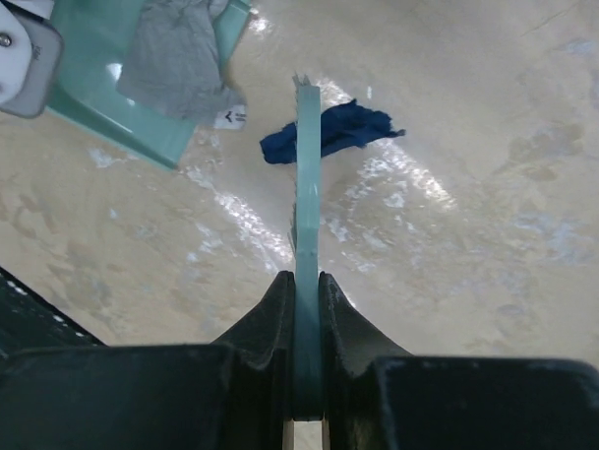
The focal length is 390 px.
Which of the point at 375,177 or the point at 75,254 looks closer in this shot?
the point at 375,177

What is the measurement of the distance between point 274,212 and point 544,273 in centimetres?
23.9

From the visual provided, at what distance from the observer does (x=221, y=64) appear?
305 millimetres

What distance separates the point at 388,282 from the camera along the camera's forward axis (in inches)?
13.18

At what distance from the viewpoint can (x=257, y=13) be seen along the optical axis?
296mm

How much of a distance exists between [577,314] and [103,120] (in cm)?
43.9

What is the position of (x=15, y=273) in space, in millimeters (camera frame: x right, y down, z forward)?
(-257, 44, 353)

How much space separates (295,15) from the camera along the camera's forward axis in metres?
0.29

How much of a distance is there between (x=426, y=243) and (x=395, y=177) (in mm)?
63

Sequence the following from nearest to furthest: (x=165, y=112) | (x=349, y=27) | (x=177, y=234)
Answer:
(x=349, y=27) → (x=165, y=112) → (x=177, y=234)

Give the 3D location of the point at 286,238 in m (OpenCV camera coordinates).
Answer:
(-0.011, 0.012, 0.331)

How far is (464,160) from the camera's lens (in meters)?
0.31

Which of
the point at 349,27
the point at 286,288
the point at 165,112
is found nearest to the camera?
the point at 286,288

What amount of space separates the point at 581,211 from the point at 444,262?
0.394 feet

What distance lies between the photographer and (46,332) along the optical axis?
0.36 meters

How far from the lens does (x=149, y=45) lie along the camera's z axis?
305mm

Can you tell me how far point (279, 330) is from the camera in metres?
0.09

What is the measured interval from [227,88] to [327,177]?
0.11 meters

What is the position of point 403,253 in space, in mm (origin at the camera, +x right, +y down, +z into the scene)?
(89, 25, 329)

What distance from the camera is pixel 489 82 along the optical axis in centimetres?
29.6

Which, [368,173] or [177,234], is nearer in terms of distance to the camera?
[368,173]

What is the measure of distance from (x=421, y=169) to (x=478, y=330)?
0.15m
